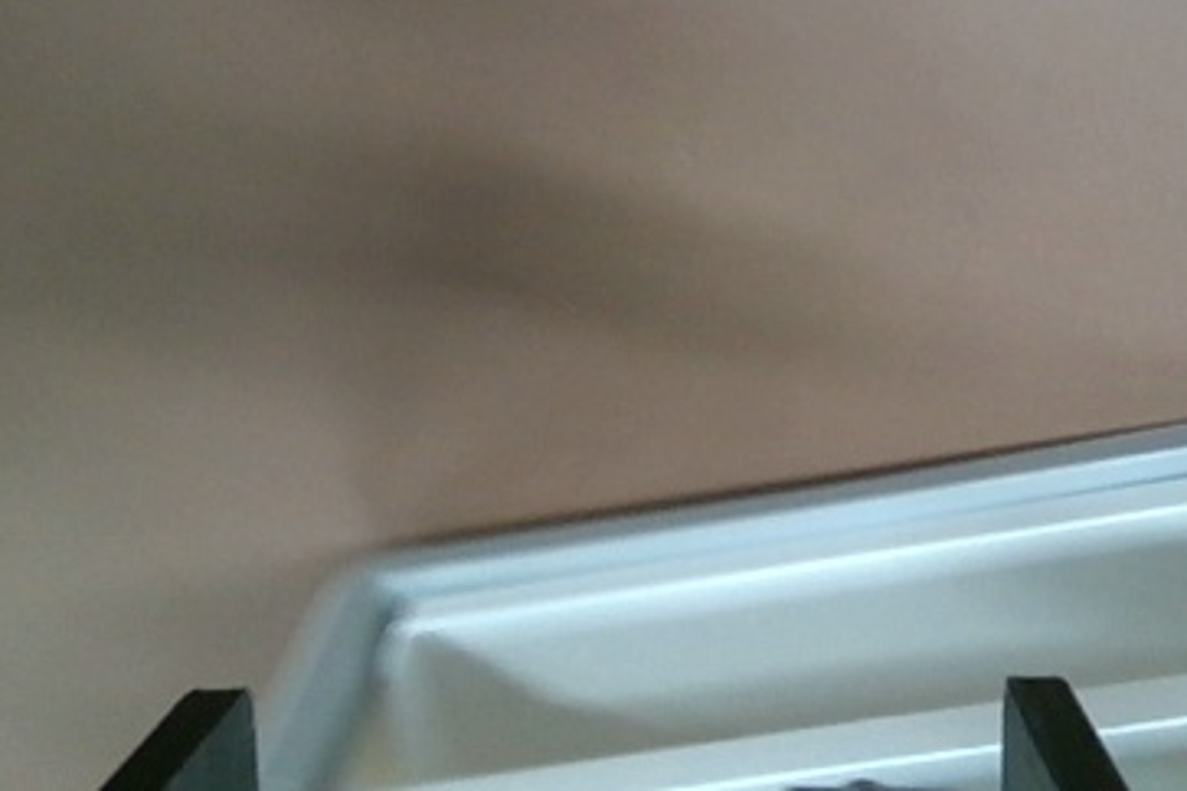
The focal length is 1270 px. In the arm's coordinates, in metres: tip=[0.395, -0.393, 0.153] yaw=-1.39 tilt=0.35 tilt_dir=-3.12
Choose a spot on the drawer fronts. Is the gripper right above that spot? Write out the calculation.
Drawer fronts: pixel (969, 580)
Going straight down, the gripper lands at: (709, 214)
Gap right in the picture: about 0.066 m
Gap up in the picture: about -0.088 m
Picture right, in the arm's axes = (cos(yaw), sin(yaw)) = (cos(-1.39), sin(-1.39)) = (0.180, -0.984)
Picture up, in the arm's axes = (-sin(yaw), cos(yaw)) = (0.984, 0.180)
Move = gap right * picture right + gap up * picture up = 0.066 * (0.180, -0.984) + (-0.088) * (0.984, 0.180) = (-0.075, -0.081) m
New position = tip + move = (0.395, -0.393) + (-0.075, -0.081) = (0.320, -0.474) m
Length of the move = sqrt((-0.075)^2 + (-0.081)^2) = 0.110 m
Lined up (within 0.02 m)? 0.110 >= 0.02, so no
